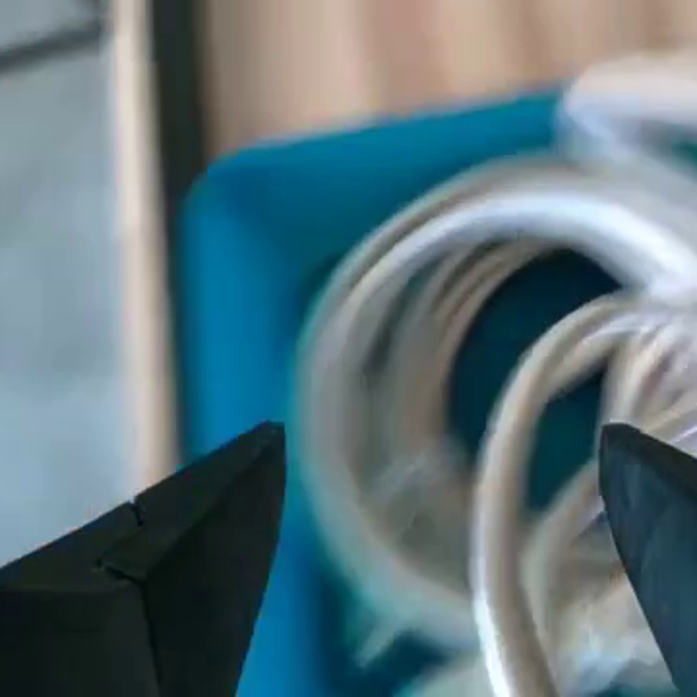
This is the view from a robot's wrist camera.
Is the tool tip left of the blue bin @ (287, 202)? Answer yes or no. No.
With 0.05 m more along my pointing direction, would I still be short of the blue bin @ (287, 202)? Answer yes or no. Yes.
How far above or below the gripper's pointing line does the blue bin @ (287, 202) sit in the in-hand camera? 0.034 m up.
